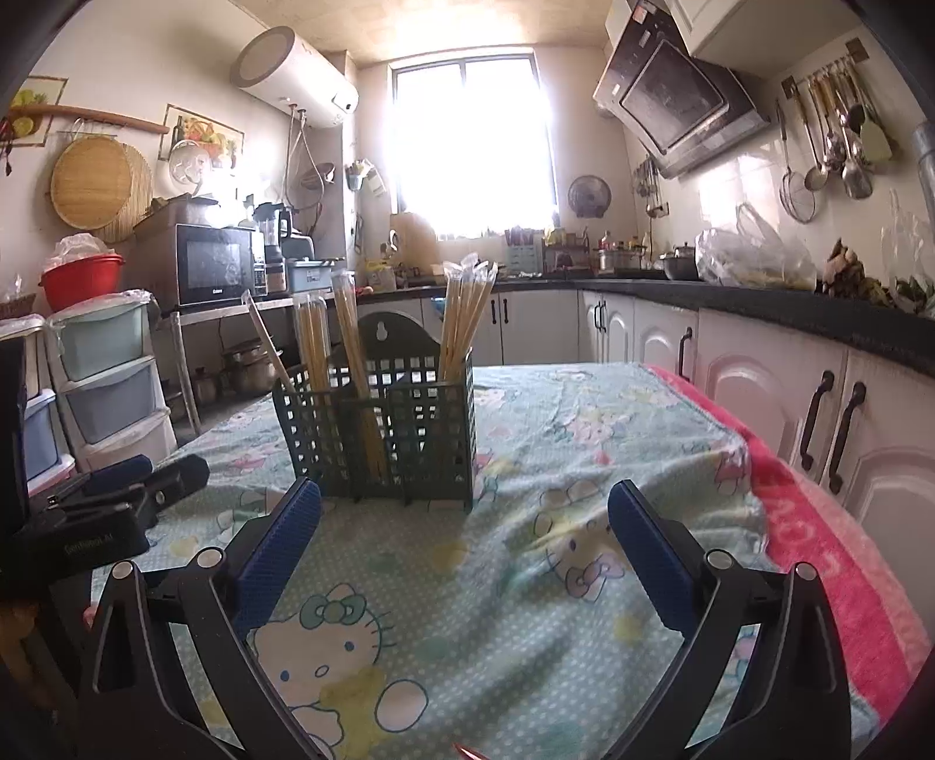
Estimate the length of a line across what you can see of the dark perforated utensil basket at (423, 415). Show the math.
True size ~ 17.6 cm
Edges: (367, 496), (385, 313)
Size in pixels = sqrt((385 - 367)**2 + (496 - 313)**2) = 184 px
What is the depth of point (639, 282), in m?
0.842
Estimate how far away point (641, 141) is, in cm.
137.5
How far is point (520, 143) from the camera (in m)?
2.136
